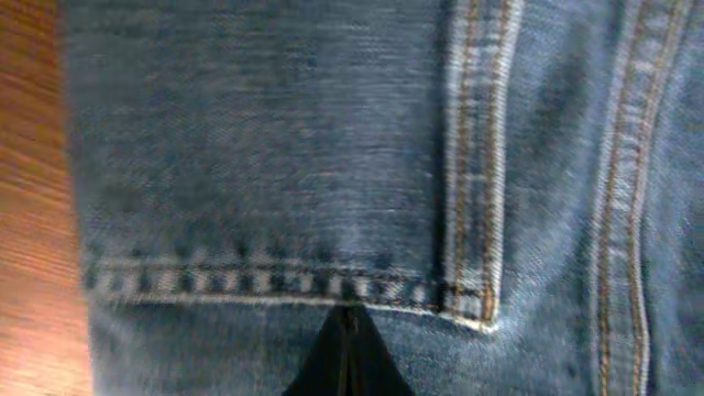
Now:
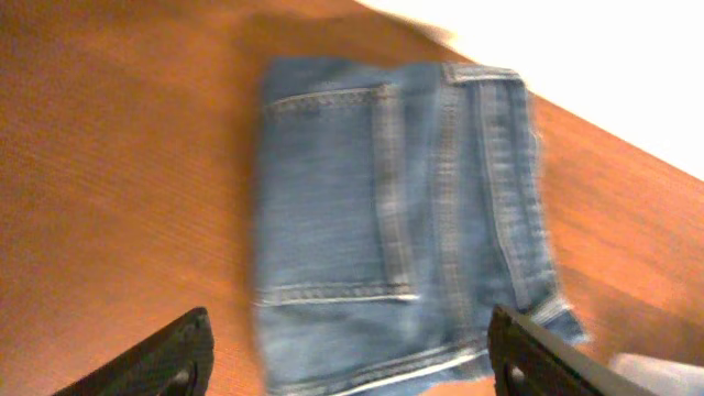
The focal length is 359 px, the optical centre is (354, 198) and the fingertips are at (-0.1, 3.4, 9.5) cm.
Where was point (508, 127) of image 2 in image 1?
out of view
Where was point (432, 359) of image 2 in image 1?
out of view
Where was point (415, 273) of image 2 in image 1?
[517, 262]
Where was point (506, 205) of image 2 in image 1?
out of view
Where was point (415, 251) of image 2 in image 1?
[529, 204]
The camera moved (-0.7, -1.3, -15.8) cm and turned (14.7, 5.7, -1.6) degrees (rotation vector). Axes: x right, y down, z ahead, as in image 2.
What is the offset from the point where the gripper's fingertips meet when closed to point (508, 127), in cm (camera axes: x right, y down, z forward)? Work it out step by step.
Match in image 1: out of view, so can't triangulate
Depth by eye ≈ 26.4 cm
Right of the camera ≈ 11.5 cm
Down from the camera ≈ -5.3 cm
From the fingertips = (right, down, depth) - fingertips = (11.5, -5.3, 26.4) - (-0.1, 3.4, 9.5) = (11.6, -8.7, 16.9) cm
Would closing now pinch that exact spot? no
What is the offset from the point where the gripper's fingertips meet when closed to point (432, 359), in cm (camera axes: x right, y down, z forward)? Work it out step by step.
Match in image 1: out of view, so can't triangulate
Depth by eye ≈ 24.1 cm
Right of the camera = (x - centre x) * depth / focal length = (432 - 354) * 24.1 / 359 = 5.2 cm
Down from the camera = (y - centre y) * depth / focal length = (359 - 198) * 24.1 / 359 = 10.8 cm
From the fingertips = (right, down, depth) - fingertips = (5.2, 10.8, 24.1) - (-0.1, 3.4, 9.5) = (5.3, 7.4, 14.6) cm
Would closing now pinch that exact spot? no
